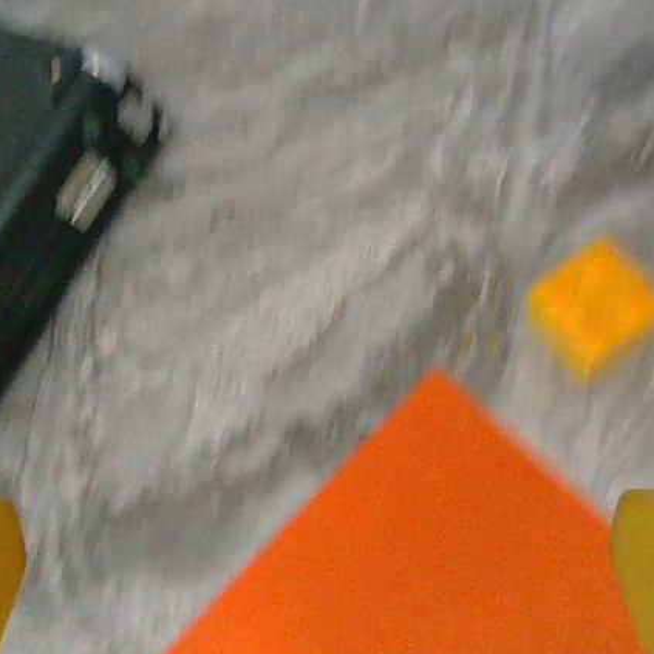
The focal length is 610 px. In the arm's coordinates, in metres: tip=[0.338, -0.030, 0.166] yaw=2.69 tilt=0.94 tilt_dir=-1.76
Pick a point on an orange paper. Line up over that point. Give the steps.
Orange paper: at (441, 551)
Where the gripper would land: (456, 556)
Gap right in the picture: about -0.005 m
Gap up in the picture: about 0.002 m
Picture right, in the arm's axes = (cos(yaw), sin(yaw)) = (cos(2.69), sin(2.69)) = (-0.900, 0.436)
Picture up, in the arm's axes = (-sin(yaw), cos(yaw)) = (-0.436, -0.900)
Move = gap right * picture right + gap up * picture up = -0.005 * (-0.900, 0.436) + 0.002 * (-0.436, -0.900) = (0.004, -0.004) m
Target = tip + move = (0.338, -0.030) + (0.004, -0.004) = (0.342, -0.034) m
Length of the move = sqrt(0.004^2 + (-0.004)^2) = 0.006 m
Lined up already (within 0.02 m)? 0.006 < 0.02, so yes
